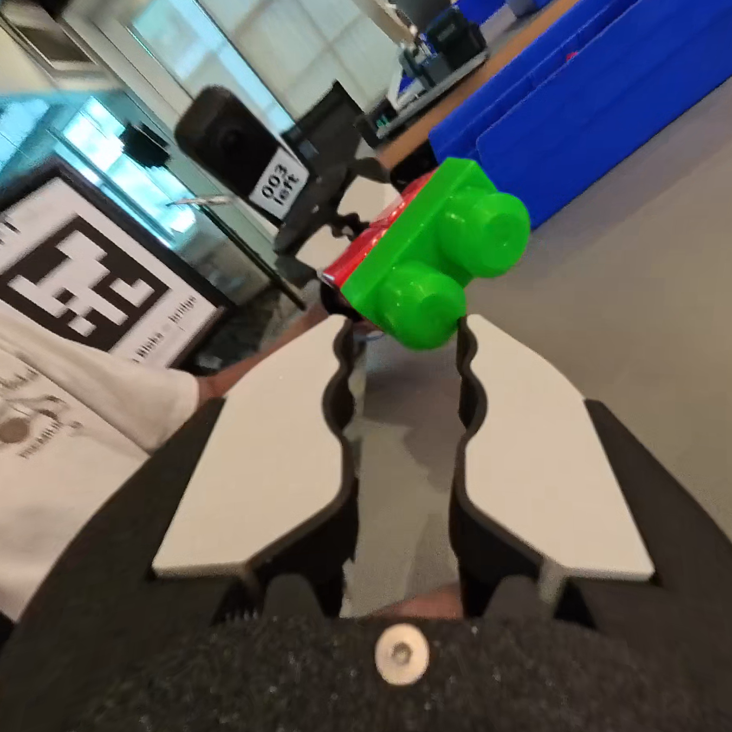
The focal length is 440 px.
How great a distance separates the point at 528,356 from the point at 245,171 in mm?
245

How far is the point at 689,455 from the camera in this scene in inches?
6.76

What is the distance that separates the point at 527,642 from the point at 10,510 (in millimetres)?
341

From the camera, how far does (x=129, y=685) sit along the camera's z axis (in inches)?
1.98

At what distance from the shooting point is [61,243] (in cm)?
62.3

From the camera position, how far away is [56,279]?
24.17 inches

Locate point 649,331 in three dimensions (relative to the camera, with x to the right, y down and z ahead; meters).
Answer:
(0.159, -0.019, 0.227)

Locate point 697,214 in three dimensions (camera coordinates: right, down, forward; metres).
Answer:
(0.217, -0.099, 0.261)

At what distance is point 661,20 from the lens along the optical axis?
308 mm

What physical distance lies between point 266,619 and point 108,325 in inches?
26.82

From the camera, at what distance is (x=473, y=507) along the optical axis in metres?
0.070

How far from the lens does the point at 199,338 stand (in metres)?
0.716

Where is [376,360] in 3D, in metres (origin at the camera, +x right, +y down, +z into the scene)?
(0.014, -0.007, 0.441)

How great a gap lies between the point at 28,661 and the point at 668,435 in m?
0.216

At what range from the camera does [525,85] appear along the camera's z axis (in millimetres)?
498

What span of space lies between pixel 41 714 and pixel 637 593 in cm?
7.2

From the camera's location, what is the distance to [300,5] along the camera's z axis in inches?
160.71

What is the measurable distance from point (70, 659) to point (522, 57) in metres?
0.622
